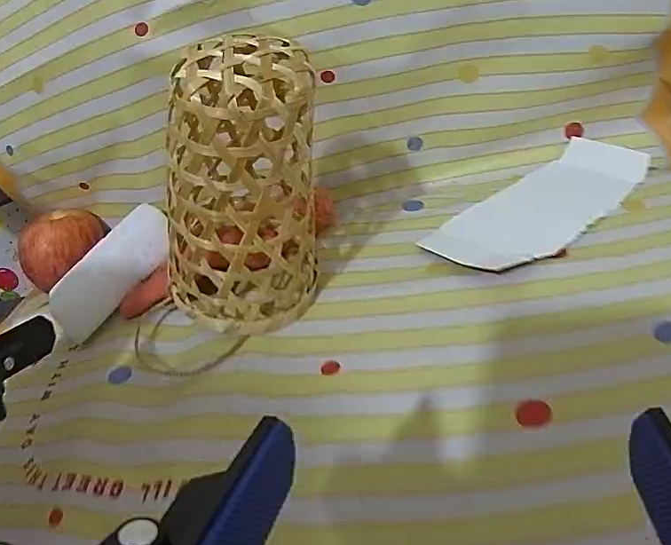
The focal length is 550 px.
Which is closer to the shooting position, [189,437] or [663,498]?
[663,498]

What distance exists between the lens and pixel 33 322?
0.231 m

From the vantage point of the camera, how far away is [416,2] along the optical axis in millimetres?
321

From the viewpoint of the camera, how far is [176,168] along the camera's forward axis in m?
0.236

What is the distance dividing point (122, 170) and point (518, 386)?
0.336 m

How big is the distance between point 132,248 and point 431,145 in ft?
0.729

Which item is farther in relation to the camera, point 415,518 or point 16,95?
point 16,95

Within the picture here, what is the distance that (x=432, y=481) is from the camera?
19.7 cm

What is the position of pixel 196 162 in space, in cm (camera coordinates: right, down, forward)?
(-6.1, -4.6, 22.7)

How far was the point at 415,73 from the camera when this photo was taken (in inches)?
13.84

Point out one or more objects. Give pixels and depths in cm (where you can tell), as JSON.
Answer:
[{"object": "block", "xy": [109, 272], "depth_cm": 34.5}, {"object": "torn white paper", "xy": [540, 215], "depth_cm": 31.1}, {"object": "woven bamboo basket", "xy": [244, 188], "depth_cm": 23.3}, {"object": "thin ring", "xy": [186, 350]}]

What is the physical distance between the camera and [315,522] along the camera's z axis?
0.640ft

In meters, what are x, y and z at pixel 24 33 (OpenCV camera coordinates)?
(-0.258, -0.184, 0.355)

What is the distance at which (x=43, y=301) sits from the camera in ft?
1.415

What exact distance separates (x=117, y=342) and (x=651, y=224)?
332mm

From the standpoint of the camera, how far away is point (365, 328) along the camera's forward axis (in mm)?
277

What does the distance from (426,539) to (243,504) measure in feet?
0.374

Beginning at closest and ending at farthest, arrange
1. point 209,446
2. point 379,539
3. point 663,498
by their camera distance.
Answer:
point 663,498, point 379,539, point 209,446
